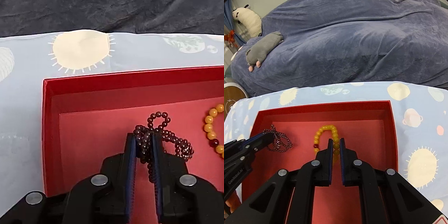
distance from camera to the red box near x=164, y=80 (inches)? 6.0
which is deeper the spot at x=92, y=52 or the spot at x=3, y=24 spot at x=3, y=24
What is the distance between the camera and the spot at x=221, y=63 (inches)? 8.3
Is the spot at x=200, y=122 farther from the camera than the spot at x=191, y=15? No
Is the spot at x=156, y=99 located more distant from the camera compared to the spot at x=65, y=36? No
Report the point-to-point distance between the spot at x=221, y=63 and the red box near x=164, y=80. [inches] 4.1
